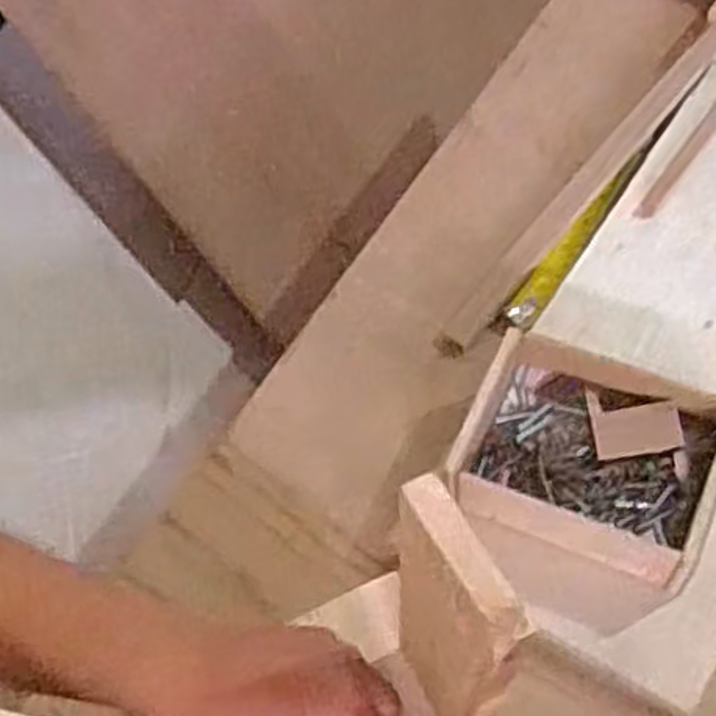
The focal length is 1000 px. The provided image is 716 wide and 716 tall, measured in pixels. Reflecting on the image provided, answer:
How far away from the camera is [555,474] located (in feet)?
1.86

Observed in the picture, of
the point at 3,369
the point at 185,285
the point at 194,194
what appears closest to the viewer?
the point at 3,369

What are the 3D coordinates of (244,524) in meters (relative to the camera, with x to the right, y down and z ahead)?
(-0.070, 0.103, 0.618)

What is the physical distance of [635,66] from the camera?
764 mm

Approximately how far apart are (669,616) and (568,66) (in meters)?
0.45

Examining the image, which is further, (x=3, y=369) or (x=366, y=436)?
(x=3, y=369)

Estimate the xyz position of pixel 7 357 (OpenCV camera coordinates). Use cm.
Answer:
(-34.7, 0.0, 101.5)

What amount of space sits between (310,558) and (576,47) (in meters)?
0.46

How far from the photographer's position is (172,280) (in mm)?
1117

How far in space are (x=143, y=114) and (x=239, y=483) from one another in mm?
802

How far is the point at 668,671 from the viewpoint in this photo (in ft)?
1.75

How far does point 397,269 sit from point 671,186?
0.658 ft

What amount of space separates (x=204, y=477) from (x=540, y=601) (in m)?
0.23

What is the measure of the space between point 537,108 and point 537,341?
0.24m

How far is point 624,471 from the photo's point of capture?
0.56 meters

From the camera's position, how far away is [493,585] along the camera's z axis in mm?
353

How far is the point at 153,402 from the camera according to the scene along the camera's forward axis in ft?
3.62

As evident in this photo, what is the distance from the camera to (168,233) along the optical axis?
1.10 meters

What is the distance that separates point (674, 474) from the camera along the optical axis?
1.827 feet

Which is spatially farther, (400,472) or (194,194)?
(194,194)

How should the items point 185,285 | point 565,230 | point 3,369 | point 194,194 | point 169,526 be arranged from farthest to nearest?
point 194,194 > point 185,285 > point 3,369 > point 565,230 > point 169,526

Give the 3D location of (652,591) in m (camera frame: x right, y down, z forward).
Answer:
(0.165, 0.131, 0.546)

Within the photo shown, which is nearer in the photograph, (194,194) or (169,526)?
(169,526)
